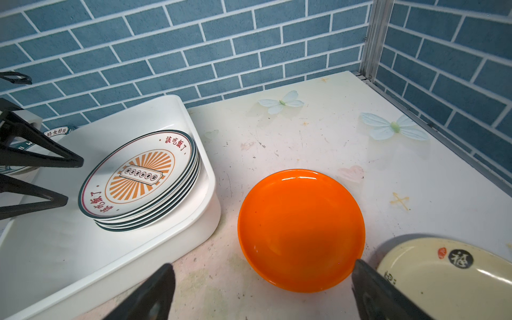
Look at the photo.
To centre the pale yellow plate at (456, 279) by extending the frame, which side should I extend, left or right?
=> right
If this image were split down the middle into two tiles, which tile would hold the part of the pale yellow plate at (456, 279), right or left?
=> right
